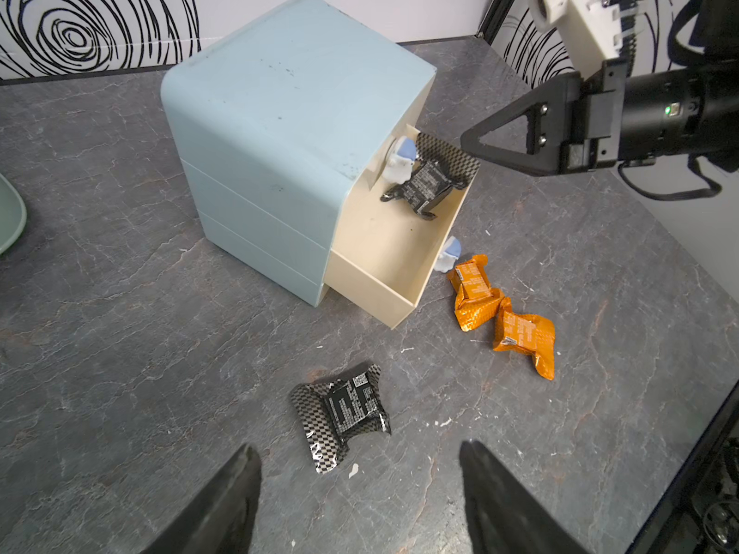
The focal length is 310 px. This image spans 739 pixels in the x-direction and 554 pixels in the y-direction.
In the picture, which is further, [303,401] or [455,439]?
[455,439]

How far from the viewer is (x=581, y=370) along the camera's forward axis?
37.1cm

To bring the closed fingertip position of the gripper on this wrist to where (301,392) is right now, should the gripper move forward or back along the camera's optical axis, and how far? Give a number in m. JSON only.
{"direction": "forward", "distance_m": 0.176}

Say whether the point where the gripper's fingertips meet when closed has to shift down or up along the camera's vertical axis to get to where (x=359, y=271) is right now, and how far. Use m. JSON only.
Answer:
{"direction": "up", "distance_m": 0.055}

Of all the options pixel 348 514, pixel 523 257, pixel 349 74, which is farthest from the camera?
pixel 523 257

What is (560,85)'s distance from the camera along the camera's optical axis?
239 mm

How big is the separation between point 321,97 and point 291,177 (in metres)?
0.064

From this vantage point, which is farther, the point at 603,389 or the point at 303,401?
the point at 603,389

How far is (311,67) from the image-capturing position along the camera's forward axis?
21.9cm

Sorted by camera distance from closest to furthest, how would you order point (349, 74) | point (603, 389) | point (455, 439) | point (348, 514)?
1. point (349, 74)
2. point (348, 514)
3. point (455, 439)
4. point (603, 389)

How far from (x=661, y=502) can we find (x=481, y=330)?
236 mm

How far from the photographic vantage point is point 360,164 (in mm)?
190

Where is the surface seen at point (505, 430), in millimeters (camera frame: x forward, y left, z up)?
(315, -136, -145)

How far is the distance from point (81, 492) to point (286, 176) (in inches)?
10.02

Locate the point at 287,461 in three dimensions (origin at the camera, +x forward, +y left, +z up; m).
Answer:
(0.253, 0.068, -0.143)

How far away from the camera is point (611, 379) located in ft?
1.235

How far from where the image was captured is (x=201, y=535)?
60 millimetres

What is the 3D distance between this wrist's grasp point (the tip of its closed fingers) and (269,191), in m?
0.162

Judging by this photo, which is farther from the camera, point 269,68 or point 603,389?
point 603,389

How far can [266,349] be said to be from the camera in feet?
0.944

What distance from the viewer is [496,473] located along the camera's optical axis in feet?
0.253

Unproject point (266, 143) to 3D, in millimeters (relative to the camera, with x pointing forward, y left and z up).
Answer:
(179, 60, 73)

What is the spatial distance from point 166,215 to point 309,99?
0.704 feet

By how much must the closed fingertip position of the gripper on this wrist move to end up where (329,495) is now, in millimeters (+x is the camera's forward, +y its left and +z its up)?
(157, 30, -116)

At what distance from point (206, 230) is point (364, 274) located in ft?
0.554

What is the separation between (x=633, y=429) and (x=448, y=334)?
23.1 cm

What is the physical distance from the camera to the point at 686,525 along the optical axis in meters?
0.318
